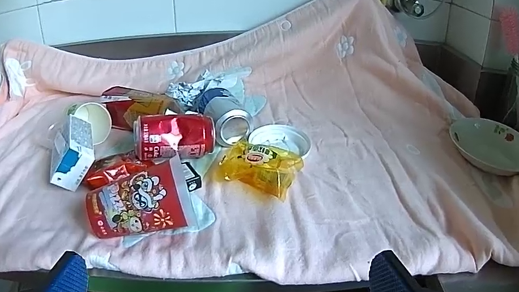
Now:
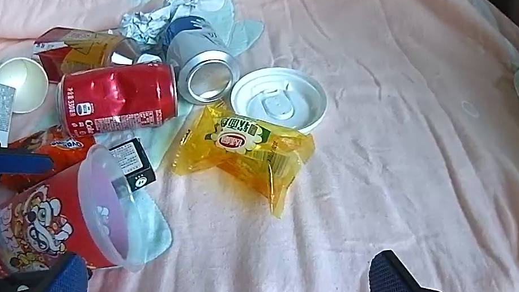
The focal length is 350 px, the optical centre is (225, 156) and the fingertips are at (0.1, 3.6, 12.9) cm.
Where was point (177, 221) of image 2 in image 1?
[217, 208]
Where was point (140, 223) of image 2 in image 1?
[193, 210]
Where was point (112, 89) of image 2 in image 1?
[174, 128]
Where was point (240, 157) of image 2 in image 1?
[258, 170]
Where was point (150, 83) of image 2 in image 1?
[199, 127]
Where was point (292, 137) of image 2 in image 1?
[291, 158]
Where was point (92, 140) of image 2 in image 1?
[154, 162]
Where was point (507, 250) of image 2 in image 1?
[436, 225]
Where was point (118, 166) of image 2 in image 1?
[182, 172]
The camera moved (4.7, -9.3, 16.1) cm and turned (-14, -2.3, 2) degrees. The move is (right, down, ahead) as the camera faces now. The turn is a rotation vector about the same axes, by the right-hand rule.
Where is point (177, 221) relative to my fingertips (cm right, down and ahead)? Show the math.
Match in image 1: (217, 208)
Lens distortion: small
Without the rotation = (217, 208) rotated by (14, 2.3, -2) degrees = (231, 122)
Disparity in y = 122 - 221 = -99 px
Pixels from centre = 122 - 156 = -34 px
Depth = (focal length × move down - pixels from centre × move ahead) / disparity = (350 × (-9.3) - (-34) × 16.1) / (-99) = (-3255 - (-547.4)) / (-99) = -2707.6 / (-99) = 27.3 cm
Right of the camera = (x - centre x) × depth / focal length = (177 - 225) × 27.3 / 350 = -3.7 cm
Down from the camera = (y - centre y) × depth / focal length = (221 - 156) × 27.3 / 350 = 5.1 cm
From the fingertips = (right, down, depth) - fingertips = (-3.7, 5.1, 27.3) - (0.1, 3.6, 12.9) = (-3.8, 1.5, 14.4) cm
Is that point where the fingertips would close? no
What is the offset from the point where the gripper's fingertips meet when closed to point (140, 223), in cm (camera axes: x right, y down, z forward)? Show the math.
Match in image 1: (193, 210)
Lens distortion: small
Without the rotation = (193, 210) rotated by (14, 2.3, -2) degrees = (208, 125)
Disparity in y = 125 - 223 = -98 px
Pixels from centre = 125 - 156 = -31 px
Depth = (focal length × move down - pixels from centre × move ahead) / disparity = (350 × (-9.3) - (-31) × 16.1) / (-98) = (-3255 - (-499.1)) / (-98) = -2755.9 / (-98) = 28.1 cm
Right of the camera ≈ -7.0 cm
Down from the camera ≈ 5.6 cm
From the fingertips = (right, down, depth) - fingertips = (-7.0, 5.6, 28.1) - (0.1, 3.6, 12.9) = (-7.1, 2.0, 15.2) cm
Is that point where the fingertips would close? no
